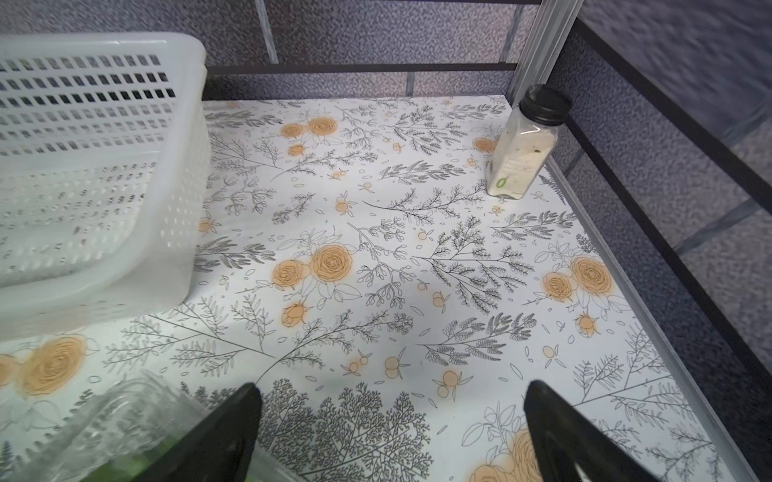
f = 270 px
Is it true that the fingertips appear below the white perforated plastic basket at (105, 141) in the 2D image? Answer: yes
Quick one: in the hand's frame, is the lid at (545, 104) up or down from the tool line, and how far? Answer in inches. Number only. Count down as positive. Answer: -3.3
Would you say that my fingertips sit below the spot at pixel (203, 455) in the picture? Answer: no
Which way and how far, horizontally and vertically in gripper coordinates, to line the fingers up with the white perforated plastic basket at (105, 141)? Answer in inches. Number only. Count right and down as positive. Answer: (-12.4, -1.9)
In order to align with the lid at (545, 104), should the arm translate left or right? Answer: right
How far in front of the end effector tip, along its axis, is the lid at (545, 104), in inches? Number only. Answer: 8.3
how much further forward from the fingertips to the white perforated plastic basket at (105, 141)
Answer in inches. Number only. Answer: 9.7
